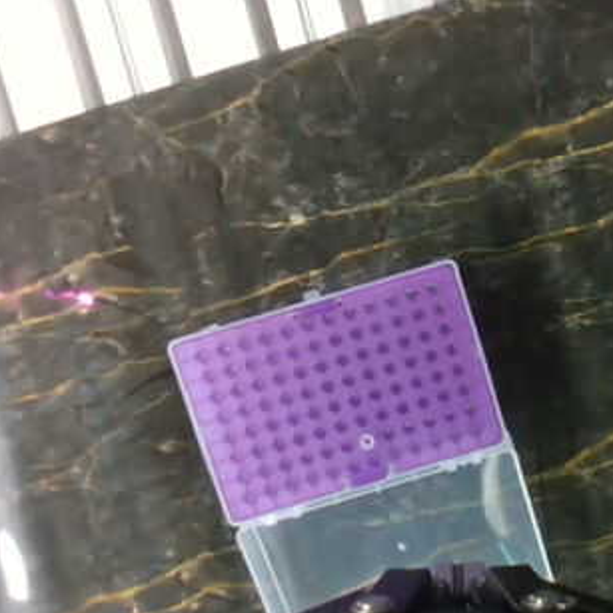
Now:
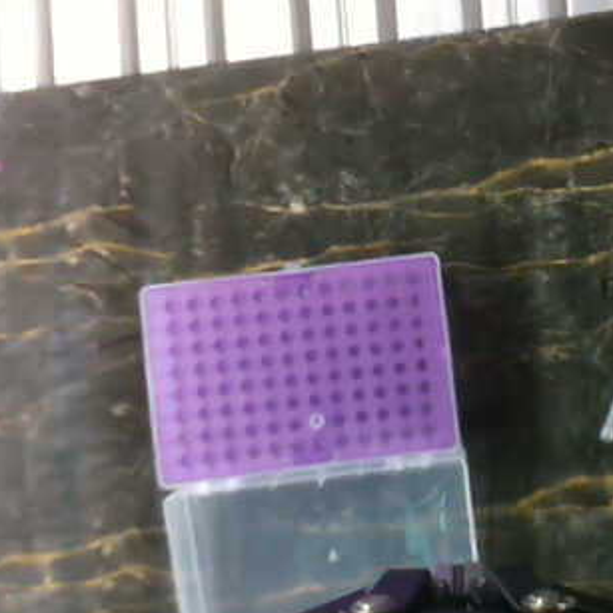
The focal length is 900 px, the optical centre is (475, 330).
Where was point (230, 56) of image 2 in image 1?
[195, 71]
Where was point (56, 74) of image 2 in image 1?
[18, 121]
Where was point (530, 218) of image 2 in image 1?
[533, 191]
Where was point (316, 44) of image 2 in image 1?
[282, 44]
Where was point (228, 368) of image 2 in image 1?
[271, 405]
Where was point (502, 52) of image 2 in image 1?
[477, 21]
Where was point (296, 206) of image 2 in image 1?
[296, 218]
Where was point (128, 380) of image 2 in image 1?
[167, 417]
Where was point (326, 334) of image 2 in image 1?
[359, 357]
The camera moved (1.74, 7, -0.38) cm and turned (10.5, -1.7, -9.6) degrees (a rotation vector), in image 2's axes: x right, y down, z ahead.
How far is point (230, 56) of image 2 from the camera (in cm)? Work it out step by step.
Same point in image 1: (195, 71)
Lens distortion: small
With the camera's turn undone = (195, 71) rotated by (-10.5, 1.7, 9.6) degrees = (265, 205)
Disparity in y = 205 − 56 = 149 px
Pixels from centre = 205 − 330 = -125 px
Depth = (focal length × move down − pixels from centre × move ahead) ÷ disparity = (900 × 7 − (-125) × (-0.38)) ÷ 149 = (6300 − 47.5) ÷ 149 = 6252.5 ÷ 149 = 42.0 cm
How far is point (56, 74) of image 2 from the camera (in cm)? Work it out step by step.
Same point in image 1: (18, 121)
Lens distortion: small
With the camera's turn undone = (18, 121) rotated by (-10.5, 1.7, 9.6) degrees = (91, 223)
Disparity in y = 223 − 74 = 149 px
Pixels from centre = 223 − 330 = -107 px
Depth = (focal length × move down − pixels from centre × move ahead) ÷ disparity = (900 × 7 − (-107) × (-0.38)) ÷ 149 = (6300 − 40.66) ÷ 149 = 6259.34 ÷ 149 = 42.0 cm
